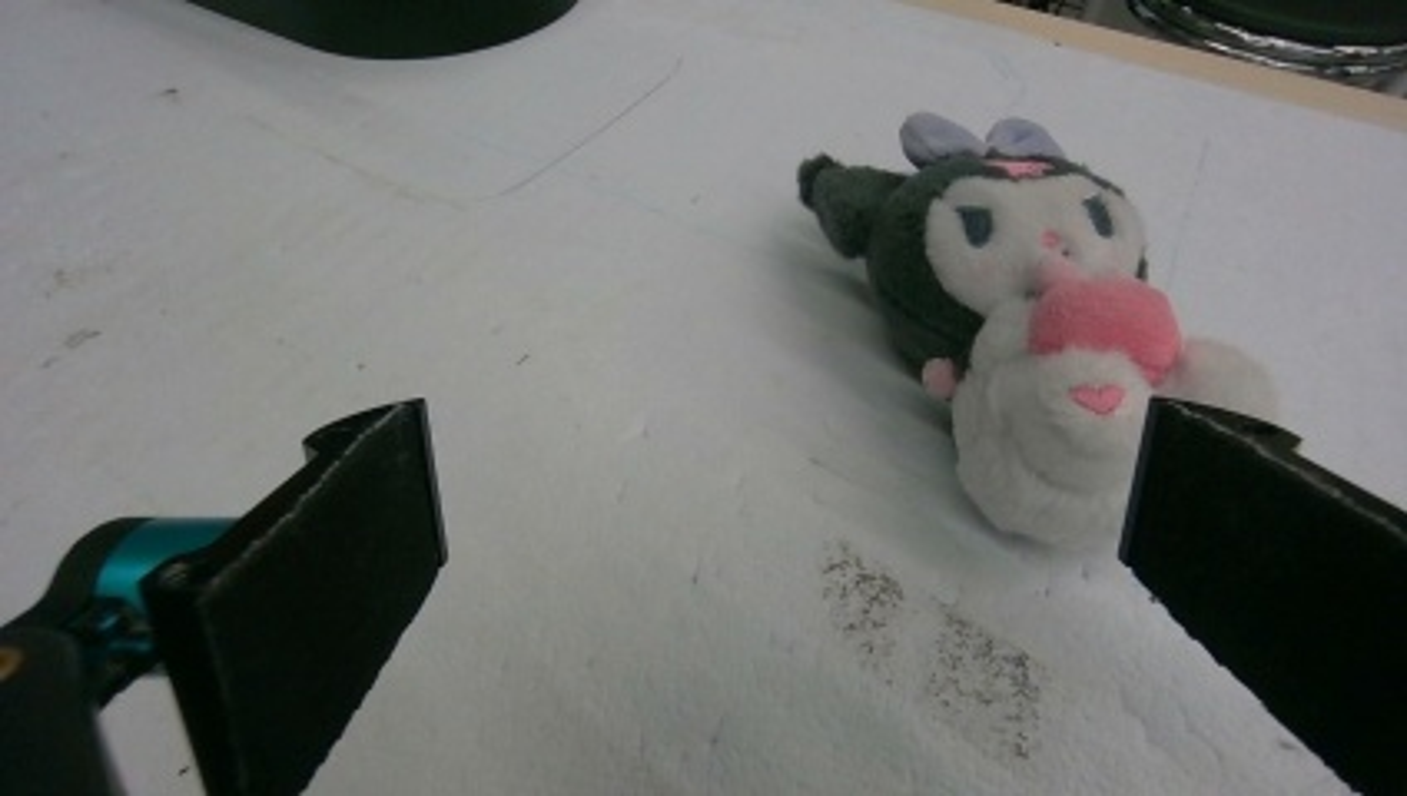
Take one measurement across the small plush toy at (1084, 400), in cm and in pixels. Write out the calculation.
True size ≈ 4.9 cm
Edges: (965, 489), (1176, 332)
Apparent size = √((1176 − 965)² + (489 − 332)²) = 263 px
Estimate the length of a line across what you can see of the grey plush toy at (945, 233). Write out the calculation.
True size ≈ 5.5 cm
Edges: (866, 274), (1079, 166)
Apparent size = √((1079 − 866)² + (274 − 166)²) = 239 px
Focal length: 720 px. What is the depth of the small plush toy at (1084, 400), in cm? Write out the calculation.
Distance = focal length × true size / apparent size = 720 × 4.9 / 263 = 13.4 cm
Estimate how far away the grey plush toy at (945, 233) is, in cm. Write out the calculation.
Distance = focal length × true size / apparent size = 720 × 5.5 / 239 = 16.6 cm
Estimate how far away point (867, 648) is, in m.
0.149
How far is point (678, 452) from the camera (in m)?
0.179
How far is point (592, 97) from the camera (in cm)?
28.9
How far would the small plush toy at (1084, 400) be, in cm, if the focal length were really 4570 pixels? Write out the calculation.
Distance = focal length × true size / apparent size = 4570 × 4.9 / 263 = 85.1 cm
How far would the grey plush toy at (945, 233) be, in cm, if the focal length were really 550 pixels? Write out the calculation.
Distance = focal length × true size / apparent size = 550 × 5.5 / 239 = 12.7 cm
